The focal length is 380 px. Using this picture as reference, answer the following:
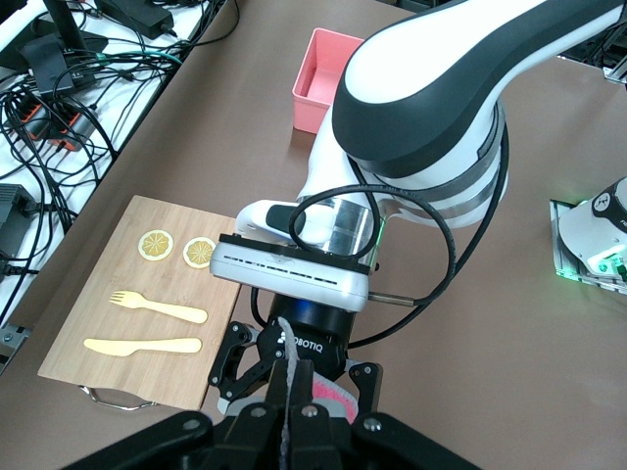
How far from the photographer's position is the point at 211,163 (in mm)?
814

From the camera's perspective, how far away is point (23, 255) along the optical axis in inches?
25.95

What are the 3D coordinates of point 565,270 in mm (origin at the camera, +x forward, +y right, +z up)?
(810, 536, -67)

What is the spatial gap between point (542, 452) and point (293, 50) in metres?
1.06

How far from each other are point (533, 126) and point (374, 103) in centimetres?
98.4

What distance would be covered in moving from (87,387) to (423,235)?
2.167 feet

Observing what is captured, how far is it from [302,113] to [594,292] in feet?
2.42

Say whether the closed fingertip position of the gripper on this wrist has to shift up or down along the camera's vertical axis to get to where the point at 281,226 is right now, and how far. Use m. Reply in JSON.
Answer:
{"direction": "up", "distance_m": 0.072}

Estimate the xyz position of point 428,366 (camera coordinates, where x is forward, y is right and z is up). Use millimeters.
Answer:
(666, 197, -224)

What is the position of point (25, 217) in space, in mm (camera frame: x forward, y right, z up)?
(687, -531, 39)

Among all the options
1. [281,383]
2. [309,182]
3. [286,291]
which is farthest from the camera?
[309,182]

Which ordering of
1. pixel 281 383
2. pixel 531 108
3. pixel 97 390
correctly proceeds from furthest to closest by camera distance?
pixel 531 108 > pixel 97 390 > pixel 281 383

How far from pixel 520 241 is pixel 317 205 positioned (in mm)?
696

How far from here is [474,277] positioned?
0.77 m

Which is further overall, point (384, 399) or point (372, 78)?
point (384, 399)

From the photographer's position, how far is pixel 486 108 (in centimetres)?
23.8

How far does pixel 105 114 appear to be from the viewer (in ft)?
2.77

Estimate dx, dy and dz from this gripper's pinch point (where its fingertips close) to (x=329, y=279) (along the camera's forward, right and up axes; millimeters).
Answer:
(119, 20, 32)

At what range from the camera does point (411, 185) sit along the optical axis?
0.914 feet

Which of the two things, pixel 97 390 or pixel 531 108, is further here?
pixel 531 108

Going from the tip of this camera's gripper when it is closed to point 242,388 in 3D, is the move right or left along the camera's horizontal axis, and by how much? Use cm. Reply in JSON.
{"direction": "left", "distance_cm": 5.1}

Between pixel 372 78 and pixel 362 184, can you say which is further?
pixel 362 184

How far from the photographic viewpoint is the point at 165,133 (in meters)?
0.84

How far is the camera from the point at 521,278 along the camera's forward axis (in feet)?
2.58

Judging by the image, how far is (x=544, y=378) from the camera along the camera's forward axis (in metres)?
0.69

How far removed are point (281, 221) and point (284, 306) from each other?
0.07 metres

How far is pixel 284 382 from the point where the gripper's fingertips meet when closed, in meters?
0.03
